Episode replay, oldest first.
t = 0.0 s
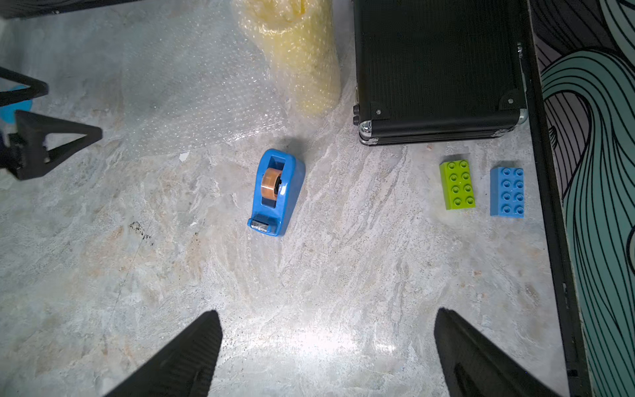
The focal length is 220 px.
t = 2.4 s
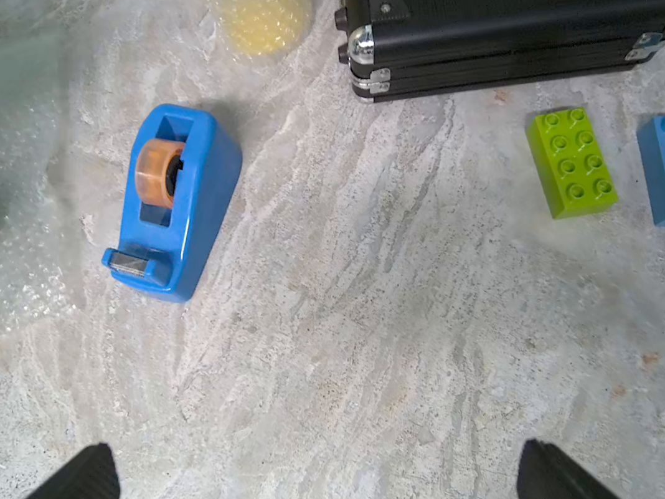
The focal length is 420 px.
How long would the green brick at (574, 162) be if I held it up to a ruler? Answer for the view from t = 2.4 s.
6.7 centimeters
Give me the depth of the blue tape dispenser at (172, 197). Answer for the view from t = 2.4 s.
27.4 centimeters
